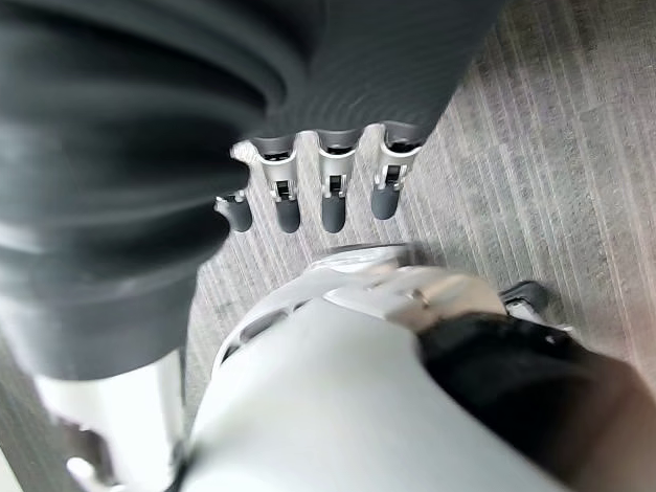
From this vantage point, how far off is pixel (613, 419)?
approx. 13.6 cm

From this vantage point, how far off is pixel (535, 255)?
approx. 60.5 cm

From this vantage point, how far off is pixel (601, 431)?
approx. 12.4 cm

